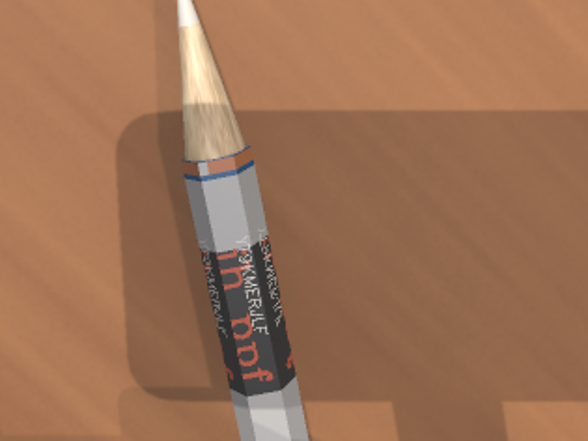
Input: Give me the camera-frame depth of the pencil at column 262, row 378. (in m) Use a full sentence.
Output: The pencil at column 262, row 378 sits 0.161 meters from the camera.
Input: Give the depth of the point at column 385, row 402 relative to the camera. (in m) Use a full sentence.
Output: The z-distance from the camera to the point at column 385, row 402 is 0.172 meters.
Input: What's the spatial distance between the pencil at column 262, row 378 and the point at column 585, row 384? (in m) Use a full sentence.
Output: The actual distance between the pencil at column 262, row 378 and the point at column 585, row 384 is close to 0.047 meters.
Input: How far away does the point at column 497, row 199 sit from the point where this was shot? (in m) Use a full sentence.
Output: The camera's distance to the point at column 497, row 199 comes out to 0.165 meters.
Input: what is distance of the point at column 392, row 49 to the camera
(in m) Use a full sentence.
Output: The image puts the point at column 392, row 49 at a depth of 0.160 meters.
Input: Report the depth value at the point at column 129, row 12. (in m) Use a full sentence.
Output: Seen from the camera, the point at column 129, row 12 lies at a depth of 0.156 meters.
